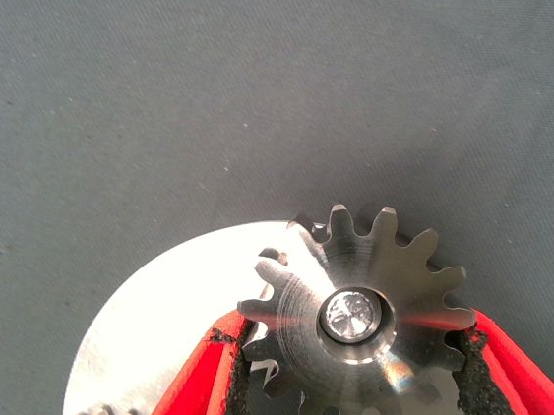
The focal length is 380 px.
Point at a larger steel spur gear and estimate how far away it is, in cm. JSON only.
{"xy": [355, 317], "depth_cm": 8.0}
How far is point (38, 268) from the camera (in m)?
0.108
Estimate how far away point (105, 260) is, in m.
0.109
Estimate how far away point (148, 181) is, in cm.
10.9
